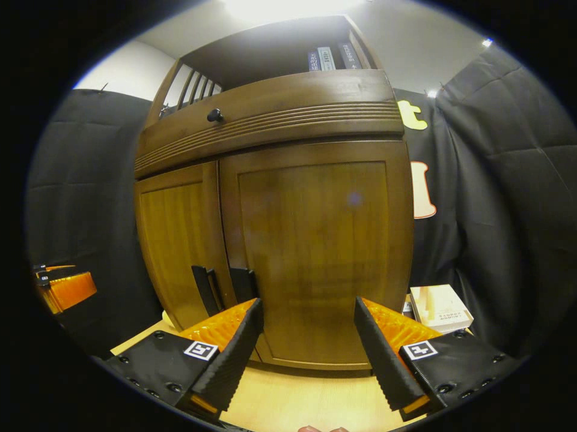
direct distance the surface at [387, 257]–the surface at [405, 219] - 2.5 in
the surface at [289, 293] vs the surface at [405, 219] farther - The surface at [289, 293]
the surface at [421, 313] z-depth - 16.0 in
distance from camera to the surface at [387, 257] - 8.9 in
